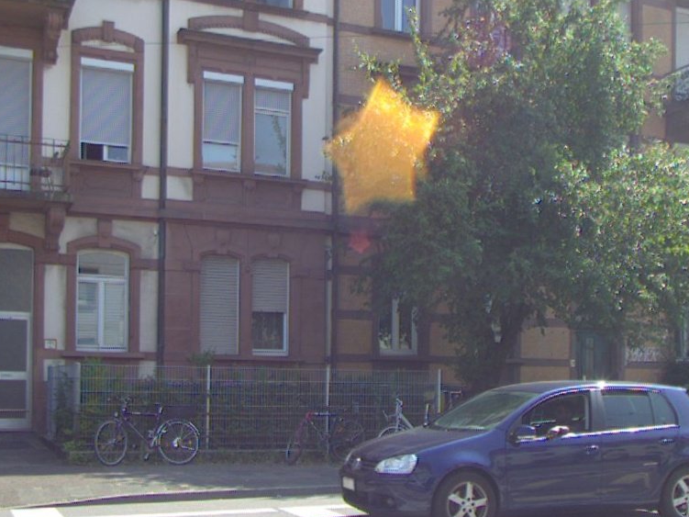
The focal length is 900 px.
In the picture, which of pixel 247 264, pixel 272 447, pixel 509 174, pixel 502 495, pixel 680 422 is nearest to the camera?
pixel 502 495

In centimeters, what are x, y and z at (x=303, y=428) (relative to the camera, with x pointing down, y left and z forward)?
(268, 69, 1463)

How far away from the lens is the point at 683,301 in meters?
17.0

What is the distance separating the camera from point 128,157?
18845mm

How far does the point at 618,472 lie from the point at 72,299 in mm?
12379

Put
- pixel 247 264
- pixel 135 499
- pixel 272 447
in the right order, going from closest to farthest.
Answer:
pixel 135 499 < pixel 272 447 < pixel 247 264

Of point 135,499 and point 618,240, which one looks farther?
point 618,240

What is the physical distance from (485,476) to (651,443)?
1.98 metres

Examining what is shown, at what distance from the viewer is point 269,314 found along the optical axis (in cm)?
2035

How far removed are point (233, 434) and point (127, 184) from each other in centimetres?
643

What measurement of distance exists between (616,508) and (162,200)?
1165 centimetres

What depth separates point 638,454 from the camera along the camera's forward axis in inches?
369

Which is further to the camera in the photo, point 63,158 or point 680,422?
point 63,158

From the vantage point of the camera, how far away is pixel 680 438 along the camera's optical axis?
9.56 metres

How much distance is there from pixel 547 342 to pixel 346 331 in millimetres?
5495

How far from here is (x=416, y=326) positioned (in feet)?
70.3

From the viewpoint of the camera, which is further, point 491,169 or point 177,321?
point 177,321

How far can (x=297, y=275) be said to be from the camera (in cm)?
2006

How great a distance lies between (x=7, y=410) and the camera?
688 inches

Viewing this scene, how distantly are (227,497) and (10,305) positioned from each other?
8.99 m

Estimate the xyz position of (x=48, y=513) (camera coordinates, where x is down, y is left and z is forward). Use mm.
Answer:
(2610, 3182, 9265)

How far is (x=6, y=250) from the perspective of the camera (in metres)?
17.8

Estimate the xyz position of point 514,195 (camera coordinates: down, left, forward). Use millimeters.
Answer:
(-977, -2770, 15360)
